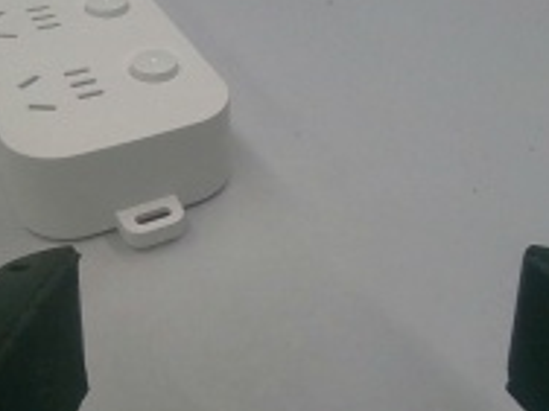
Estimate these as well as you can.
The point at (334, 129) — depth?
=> 23.6cm.
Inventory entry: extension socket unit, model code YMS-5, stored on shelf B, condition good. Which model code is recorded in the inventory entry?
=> The recorded model code is YMS-5.
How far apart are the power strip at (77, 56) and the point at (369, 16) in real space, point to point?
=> 15.5cm.
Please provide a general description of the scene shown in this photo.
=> A white power strip with slotted outlets and round buttons rests on a plain, pale surface in the upper left of the view. A small tab with a slot projects from the base of its near end. Two dark gripper fingers are visible at the lower left and lower right edges.
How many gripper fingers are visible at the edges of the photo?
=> Two gripper fingers are visible.
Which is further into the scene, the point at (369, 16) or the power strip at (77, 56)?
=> The point at (369, 16).
